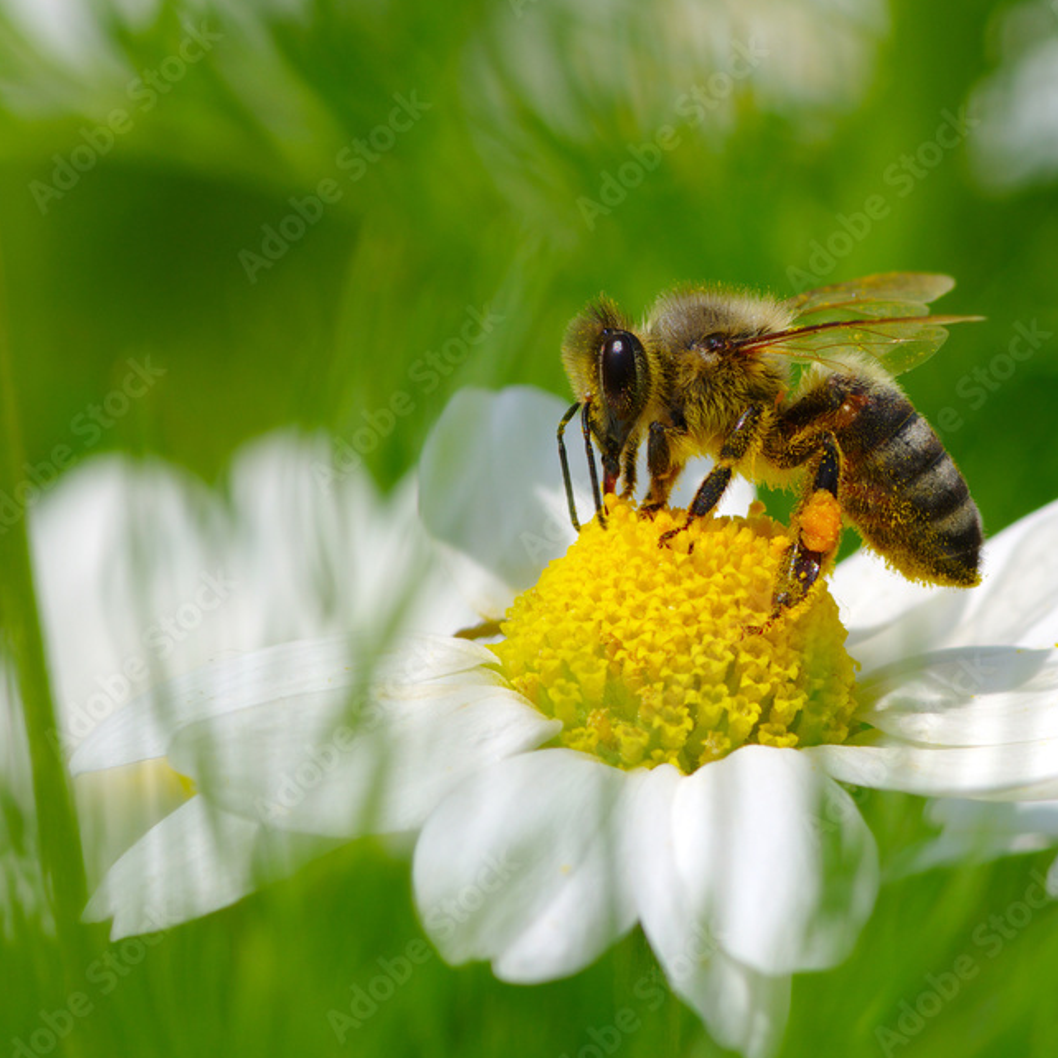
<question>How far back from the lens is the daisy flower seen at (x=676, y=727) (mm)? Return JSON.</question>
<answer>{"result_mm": 78}</answer>
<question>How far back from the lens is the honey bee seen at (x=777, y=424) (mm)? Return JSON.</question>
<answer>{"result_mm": 96}</answer>
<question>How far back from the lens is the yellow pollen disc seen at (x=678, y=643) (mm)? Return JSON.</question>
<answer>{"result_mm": 80}</answer>
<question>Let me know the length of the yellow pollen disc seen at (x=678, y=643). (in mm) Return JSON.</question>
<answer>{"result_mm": 10}</answer>
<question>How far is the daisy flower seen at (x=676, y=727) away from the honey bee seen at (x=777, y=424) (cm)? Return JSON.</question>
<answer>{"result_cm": 2.0}</answer>
